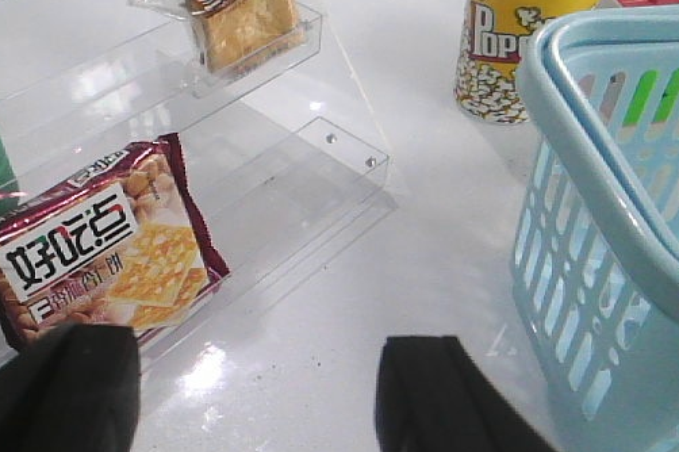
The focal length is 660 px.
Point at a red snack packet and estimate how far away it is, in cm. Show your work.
Position in the image: (111, 248)
Endpoints: (0, 321), (197, 207)
Span in pixels = √((197 - 0)² + (321 - 207)²) = 228 px
Physical span ≈ 13.7 cm
Depth = focal length · physical span / span in pixels = 660 · 13.7 / 228 = 39.7 cm
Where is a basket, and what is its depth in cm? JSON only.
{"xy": [607, 237], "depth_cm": 28.5}
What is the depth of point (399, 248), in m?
0.51
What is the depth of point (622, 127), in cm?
42.6
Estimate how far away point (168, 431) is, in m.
0.41
